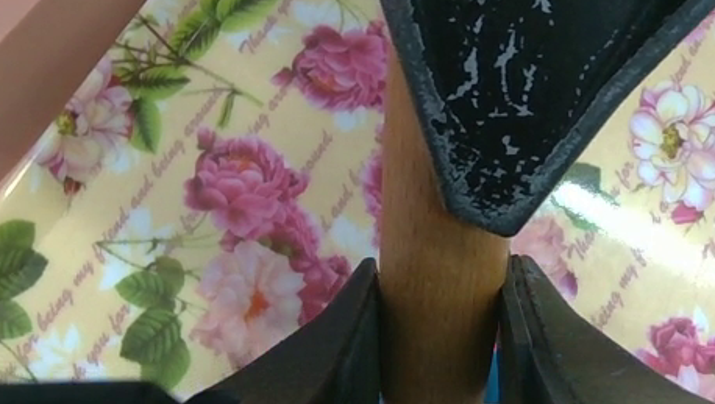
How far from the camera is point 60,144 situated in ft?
0.667

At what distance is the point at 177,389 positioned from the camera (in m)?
0.194

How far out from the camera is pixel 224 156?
0.209 meters

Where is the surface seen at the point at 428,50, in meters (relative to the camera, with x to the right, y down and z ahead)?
(0.009, -0.019, 0.084)

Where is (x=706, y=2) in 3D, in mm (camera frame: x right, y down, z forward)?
(40, -23, 72)

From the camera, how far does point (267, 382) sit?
0.271 ft

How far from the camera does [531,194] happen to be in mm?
95

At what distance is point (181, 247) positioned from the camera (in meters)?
0.203

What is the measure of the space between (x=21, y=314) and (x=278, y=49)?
106mm

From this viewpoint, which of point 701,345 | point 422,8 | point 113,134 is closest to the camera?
point 422,8

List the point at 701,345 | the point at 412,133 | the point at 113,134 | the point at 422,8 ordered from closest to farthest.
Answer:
the point at 422,8, the point at 412,133, the point at 701,345, the point at 113,134

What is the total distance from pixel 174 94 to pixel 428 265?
13.1 cm

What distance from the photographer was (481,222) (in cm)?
9.8

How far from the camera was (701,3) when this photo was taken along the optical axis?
72mm

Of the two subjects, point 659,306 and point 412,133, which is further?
point 659,306

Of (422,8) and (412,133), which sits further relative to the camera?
(412,133)

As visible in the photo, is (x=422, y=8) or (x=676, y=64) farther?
(x=676, y=64)

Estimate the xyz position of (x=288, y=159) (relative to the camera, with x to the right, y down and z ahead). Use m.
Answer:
(-0.020, -0.013, 0.206)

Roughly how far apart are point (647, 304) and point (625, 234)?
0.84 inches

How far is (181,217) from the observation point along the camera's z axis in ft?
0.674

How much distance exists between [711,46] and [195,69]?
164 millimetres

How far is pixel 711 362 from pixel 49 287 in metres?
0.191

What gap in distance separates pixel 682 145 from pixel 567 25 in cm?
13.9
